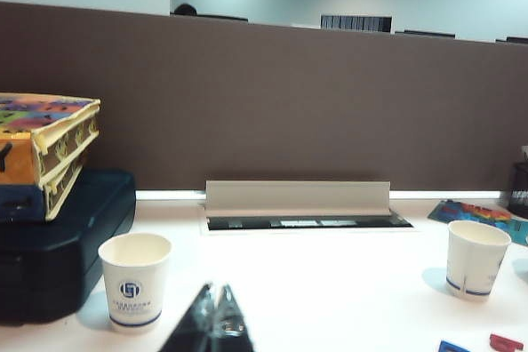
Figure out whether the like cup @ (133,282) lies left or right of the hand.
That's left.
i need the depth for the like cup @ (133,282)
The like cup @ (133,282) sits about 39.7 centimeters away.
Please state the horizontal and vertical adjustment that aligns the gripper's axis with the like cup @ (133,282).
The sideways and vertical offset from the gripper's axis to the like cup @ (133,282) is 11.1 centimeters left and 23.5 centimeters down.
